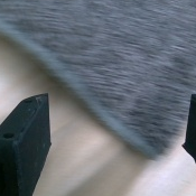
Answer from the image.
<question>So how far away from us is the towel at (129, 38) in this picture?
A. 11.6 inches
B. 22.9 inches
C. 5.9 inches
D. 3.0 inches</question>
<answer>C. 5.9 inches</answer>
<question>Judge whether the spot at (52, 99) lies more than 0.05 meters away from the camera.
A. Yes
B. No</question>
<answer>A. Yes</answer>
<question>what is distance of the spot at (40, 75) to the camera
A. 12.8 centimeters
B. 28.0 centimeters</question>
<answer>A. 12.8 centimeters</answer>
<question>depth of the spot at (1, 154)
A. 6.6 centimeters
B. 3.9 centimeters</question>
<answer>A. 6.6 centimeters</answer>
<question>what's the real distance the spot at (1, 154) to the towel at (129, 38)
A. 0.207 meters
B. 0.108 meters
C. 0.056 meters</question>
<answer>B. 0.108 meters</answer>
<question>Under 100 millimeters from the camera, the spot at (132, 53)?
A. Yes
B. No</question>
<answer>B. No</answer>
